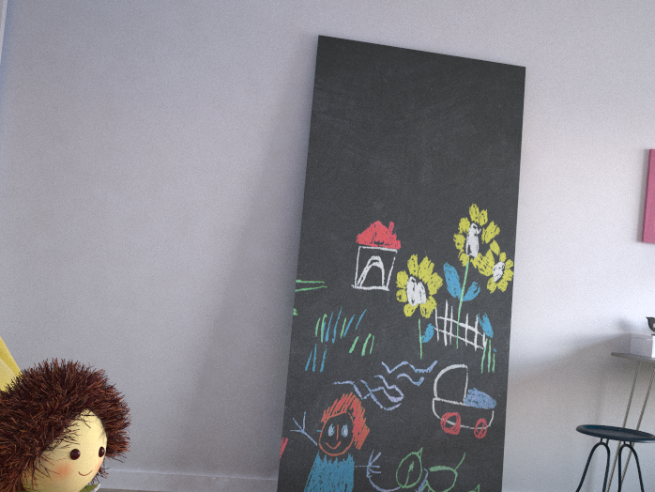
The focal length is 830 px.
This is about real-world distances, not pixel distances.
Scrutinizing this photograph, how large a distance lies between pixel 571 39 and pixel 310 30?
123 cm

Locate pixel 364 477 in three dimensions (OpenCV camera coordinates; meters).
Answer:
(0.15, 0.96, 3.41)

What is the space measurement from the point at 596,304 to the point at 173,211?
197 cm

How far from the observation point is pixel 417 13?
3.75 m

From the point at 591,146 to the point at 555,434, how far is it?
1343 millimetres

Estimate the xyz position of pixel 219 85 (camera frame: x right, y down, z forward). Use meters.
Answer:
(-0.46, -0.69, 3.62)

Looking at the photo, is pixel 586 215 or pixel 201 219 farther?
pixel 586 215

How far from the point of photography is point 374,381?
11.4ft

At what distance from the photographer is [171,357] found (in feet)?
11.6

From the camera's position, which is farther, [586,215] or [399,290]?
[586,215]

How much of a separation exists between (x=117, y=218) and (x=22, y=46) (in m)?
0.80

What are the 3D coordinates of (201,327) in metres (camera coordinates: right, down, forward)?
(-0.54, 0.35, 3.56)

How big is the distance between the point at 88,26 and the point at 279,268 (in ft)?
4.21

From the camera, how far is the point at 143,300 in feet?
11.6

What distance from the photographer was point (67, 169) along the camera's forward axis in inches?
138

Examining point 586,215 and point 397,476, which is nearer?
point 397,476

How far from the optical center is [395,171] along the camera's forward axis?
142 inches

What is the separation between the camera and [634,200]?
3861mm

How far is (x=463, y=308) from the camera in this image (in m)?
3.57

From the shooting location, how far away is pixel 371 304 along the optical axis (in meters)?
3.52

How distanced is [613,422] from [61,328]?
8.19ft
